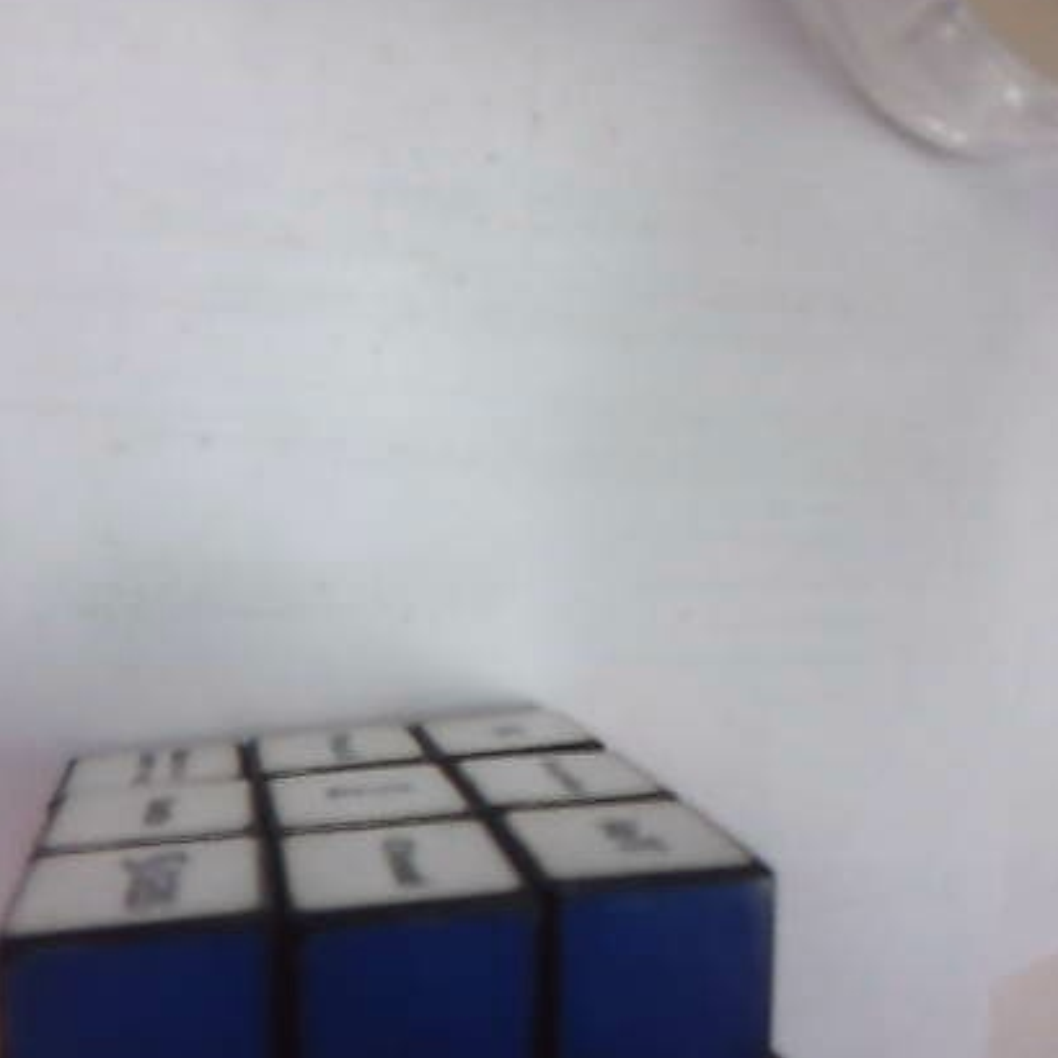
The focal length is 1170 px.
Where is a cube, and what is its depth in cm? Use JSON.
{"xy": [660, 906], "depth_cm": 8.7}
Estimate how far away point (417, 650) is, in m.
0.138
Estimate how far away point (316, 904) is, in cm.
8.3
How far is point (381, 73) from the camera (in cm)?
12.8
